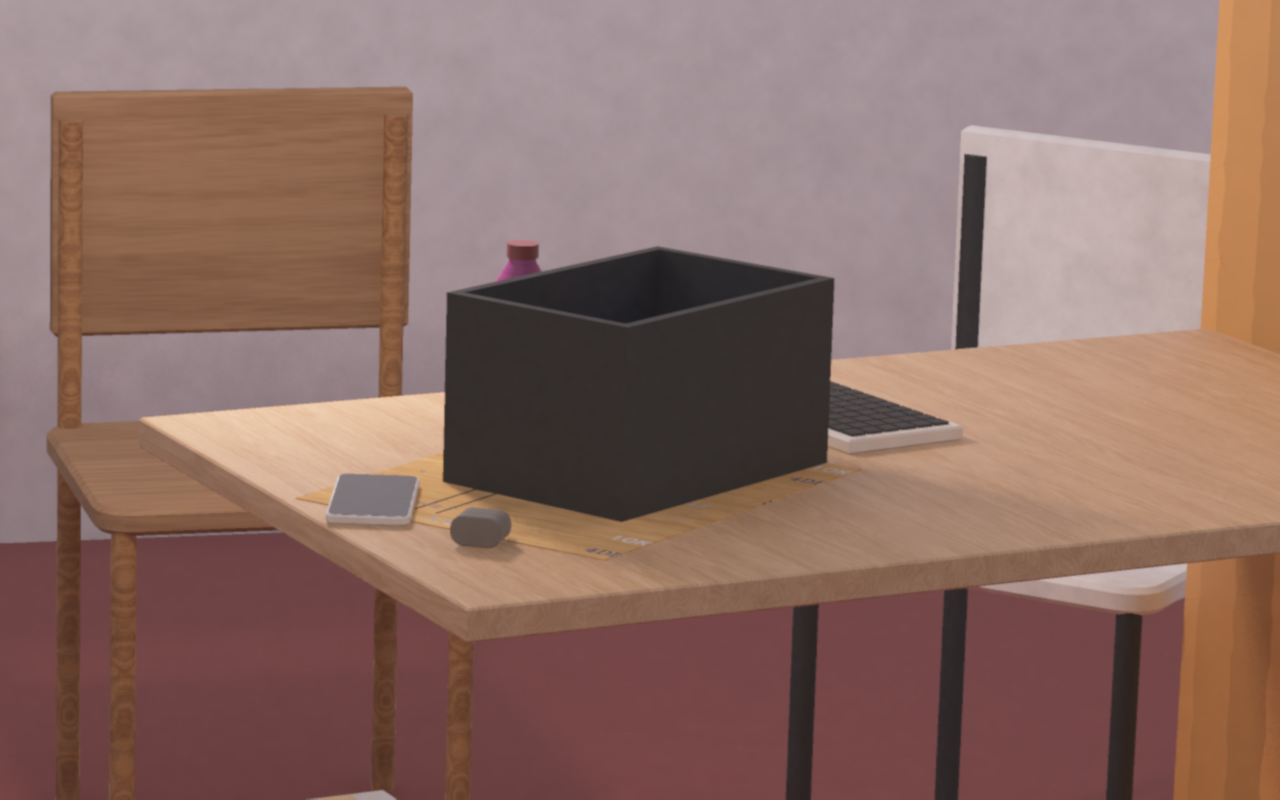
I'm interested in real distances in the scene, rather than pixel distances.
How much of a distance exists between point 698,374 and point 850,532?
0.195 metres

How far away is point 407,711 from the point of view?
20.138 ft

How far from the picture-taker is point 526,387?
4.177 m

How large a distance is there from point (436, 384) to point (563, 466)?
284.9cm

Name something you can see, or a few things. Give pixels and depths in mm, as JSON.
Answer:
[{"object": "phone", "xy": [373, 499], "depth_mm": 4152}]

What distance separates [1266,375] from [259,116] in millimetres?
1365

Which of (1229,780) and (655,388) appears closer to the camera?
(655,388)

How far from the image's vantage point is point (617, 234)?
702.7 centimetres

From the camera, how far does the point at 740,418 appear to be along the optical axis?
4249 millimetres

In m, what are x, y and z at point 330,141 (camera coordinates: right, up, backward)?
(-0.359, 0.300, -5.623)

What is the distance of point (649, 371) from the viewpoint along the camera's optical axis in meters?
4.132

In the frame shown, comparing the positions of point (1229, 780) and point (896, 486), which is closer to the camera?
point (896, 486)

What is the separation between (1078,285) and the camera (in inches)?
214.89

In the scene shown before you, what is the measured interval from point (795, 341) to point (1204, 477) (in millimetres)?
395

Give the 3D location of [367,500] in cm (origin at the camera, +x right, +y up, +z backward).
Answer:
(-23.3, -8.6, -414.8)

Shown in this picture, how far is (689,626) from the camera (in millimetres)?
6568

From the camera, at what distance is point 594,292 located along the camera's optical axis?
4367 millimetres

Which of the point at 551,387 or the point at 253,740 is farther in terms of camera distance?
the point at 253,740
